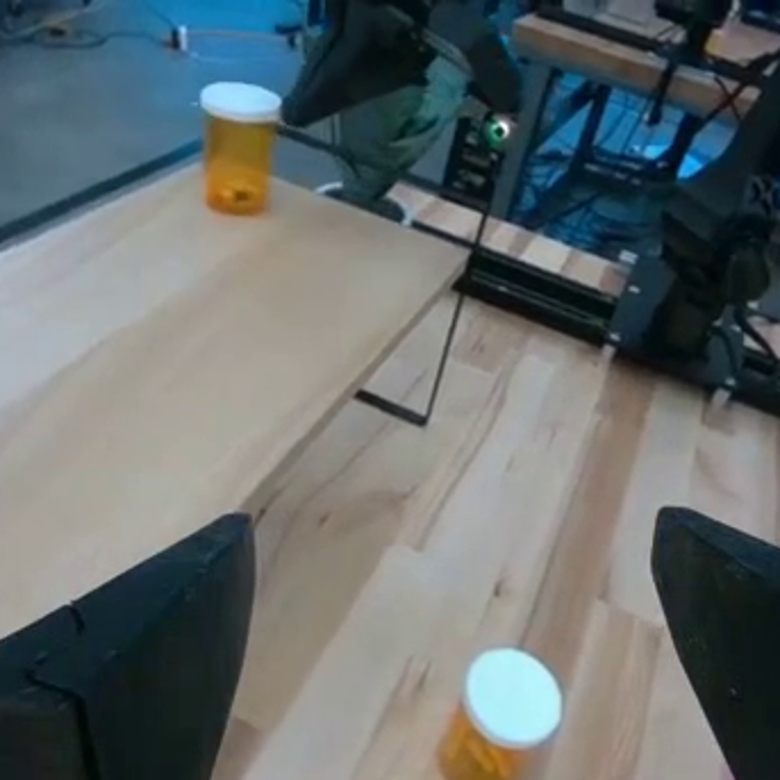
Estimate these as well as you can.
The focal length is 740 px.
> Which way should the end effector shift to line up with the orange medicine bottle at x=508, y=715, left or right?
right
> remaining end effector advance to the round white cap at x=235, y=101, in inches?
14.1 in
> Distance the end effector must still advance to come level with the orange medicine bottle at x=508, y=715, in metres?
0.161 m
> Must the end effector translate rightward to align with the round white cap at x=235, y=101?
no
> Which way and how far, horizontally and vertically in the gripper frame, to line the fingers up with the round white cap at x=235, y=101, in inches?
left: 3.9 in, up: 3.2 in
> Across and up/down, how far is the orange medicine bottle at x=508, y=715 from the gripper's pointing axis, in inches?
right: 1.7 in, down: 7.0 in
